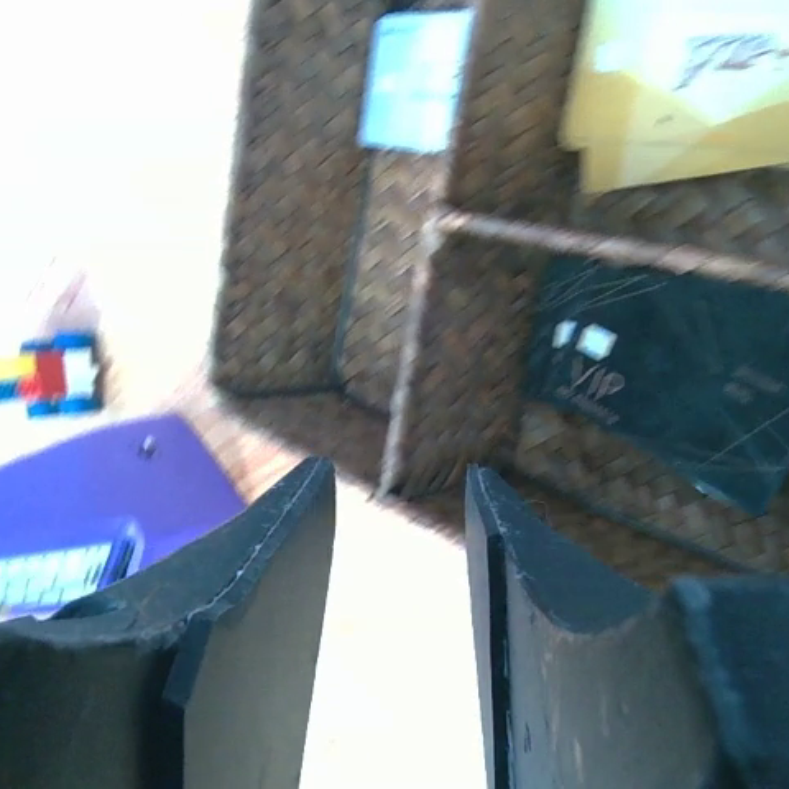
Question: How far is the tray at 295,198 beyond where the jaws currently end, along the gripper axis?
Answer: 6.9 inches

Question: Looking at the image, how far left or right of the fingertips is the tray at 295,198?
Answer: Left 2.0 inches

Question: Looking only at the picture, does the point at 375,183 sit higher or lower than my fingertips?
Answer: Higher

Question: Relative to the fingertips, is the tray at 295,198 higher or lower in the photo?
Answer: Higher

